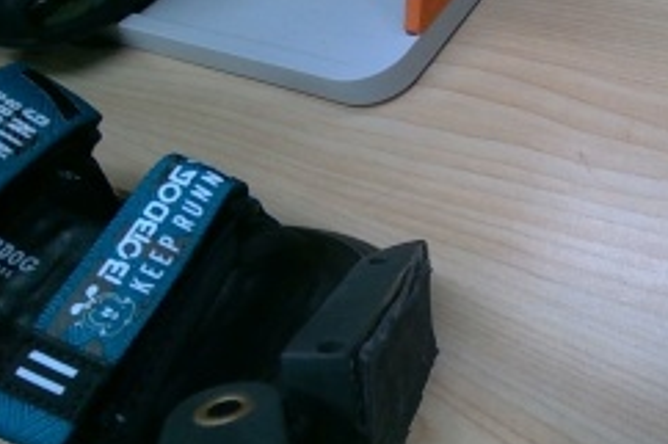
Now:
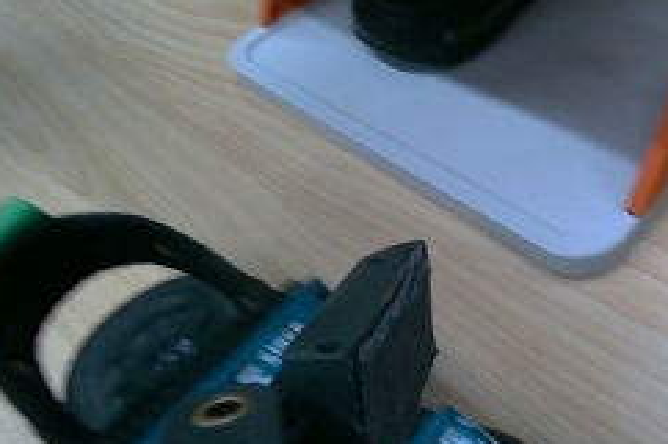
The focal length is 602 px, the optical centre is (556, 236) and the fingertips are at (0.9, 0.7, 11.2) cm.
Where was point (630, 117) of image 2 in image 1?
out of view
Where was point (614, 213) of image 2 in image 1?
[395, 38]
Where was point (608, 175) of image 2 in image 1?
[390, 10]
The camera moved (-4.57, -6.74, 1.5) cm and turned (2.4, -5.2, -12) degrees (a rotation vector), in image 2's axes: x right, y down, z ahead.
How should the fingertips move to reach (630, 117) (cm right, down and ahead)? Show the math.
In image 1: out of view, so can't triangulate
Depth by eye: about 25.5 cm
Right of the camera = (x - centre x) * depth / focal length = (630 - 556) * 25.5 / 602 = 3.1 cm
Down from the camera = (y - centre y) * depth / focal length = (117 - 236) * 25.5 / 602 = -5.0 cm
Offset = (right, down, depth) - fingertips = (3.1, -5.0, 25.5) - (0.9, 0.7, 11.2) = (2.2, -5.7, 14.3) cm
Would the fingertips close on that exact spot? no
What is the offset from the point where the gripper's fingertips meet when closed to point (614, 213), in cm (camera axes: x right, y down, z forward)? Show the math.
In image 1: (395, 38)
Lens distortion: small
With the camera's turn undone = (395, 38) rotated by (-2.4, 5.2, 12) degrees = (494, 46)
Parallax in y = 46 - 213 = -167 px
Pixels from centre = 46 - 236 = -190 px
Depth = (focal length * move down - pixels from centre * move ahead) / parallax = (602 * (-6.74) - (-190) * 1.5) / (-167) = (-4057.48 - (-285)) / (-167) = -3772.48 / (-167) = 22.6 cm
Right of the camera = (x - centre x) * depth / focal length = (614 - 556) * 22.6 / 602 = 2.2 cm
Down from the camera = (y - centre y) * depth / focal length = (213 - 236) * 22.6 / 602 = -0.9 cm
Offset = (right, down, depth) - fingertips = (2.2, -0.9, 22.6) - (0.9, 0.7, 11.2) = (1.3, -1.6, 11.4) cm
Would the fingertips close on that exact spot? no
